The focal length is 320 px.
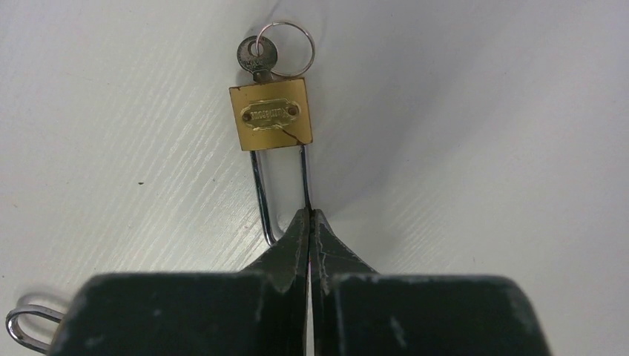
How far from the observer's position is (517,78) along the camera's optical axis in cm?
13.1

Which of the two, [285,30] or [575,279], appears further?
[575,279]

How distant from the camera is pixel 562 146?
14.1cm

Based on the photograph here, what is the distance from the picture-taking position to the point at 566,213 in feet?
0.50

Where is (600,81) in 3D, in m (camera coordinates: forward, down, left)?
(0.131, -0.040, -0.119)

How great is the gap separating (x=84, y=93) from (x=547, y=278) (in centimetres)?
23.8

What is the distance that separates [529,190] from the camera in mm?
148

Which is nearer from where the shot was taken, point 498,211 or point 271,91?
point 271,91

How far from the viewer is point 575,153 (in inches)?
5.59

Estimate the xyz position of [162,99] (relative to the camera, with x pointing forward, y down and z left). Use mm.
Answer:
(134, -33, 63)

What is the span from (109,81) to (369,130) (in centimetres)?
11.1

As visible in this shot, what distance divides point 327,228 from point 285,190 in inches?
1.56

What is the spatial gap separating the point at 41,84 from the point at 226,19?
8.3cm

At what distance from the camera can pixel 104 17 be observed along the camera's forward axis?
0.12m

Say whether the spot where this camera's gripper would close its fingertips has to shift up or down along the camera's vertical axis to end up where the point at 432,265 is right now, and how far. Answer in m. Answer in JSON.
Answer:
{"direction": "down", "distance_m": 0.027}

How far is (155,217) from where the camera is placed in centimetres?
15.4

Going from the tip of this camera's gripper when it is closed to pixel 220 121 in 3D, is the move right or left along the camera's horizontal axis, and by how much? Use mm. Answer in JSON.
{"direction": "left", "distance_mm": 38}

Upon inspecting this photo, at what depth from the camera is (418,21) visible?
0.12 metres

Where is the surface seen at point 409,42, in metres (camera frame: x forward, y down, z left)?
(0.126, -0.054, -0.038)

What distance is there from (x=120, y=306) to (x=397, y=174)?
0.13m

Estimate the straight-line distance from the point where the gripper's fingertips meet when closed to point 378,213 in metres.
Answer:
0.03

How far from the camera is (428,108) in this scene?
0.14m

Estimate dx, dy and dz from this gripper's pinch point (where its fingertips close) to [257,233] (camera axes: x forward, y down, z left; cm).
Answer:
(0.7, 1.0, 2.6)

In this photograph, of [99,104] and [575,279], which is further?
[575,279]

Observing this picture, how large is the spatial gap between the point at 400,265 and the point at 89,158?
0.16 m
